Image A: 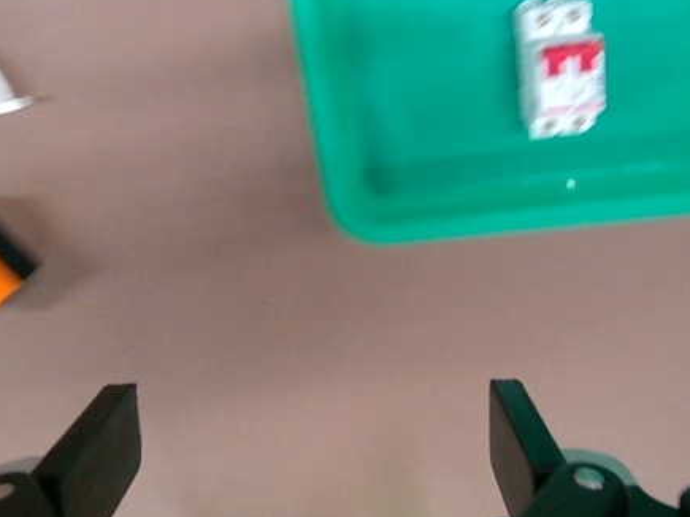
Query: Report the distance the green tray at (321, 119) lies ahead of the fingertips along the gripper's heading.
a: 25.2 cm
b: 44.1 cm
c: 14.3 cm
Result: a
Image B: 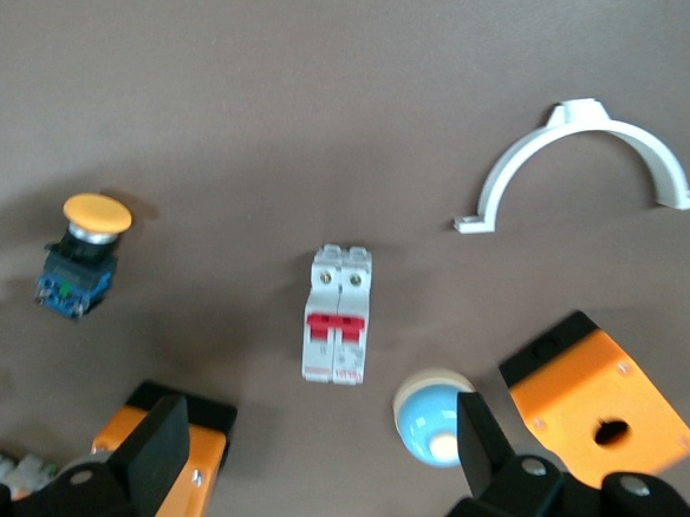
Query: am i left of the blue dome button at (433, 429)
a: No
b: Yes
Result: b
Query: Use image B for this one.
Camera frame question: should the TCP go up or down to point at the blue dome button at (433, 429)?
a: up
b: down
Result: b
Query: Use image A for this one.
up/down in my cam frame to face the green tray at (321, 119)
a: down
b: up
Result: b
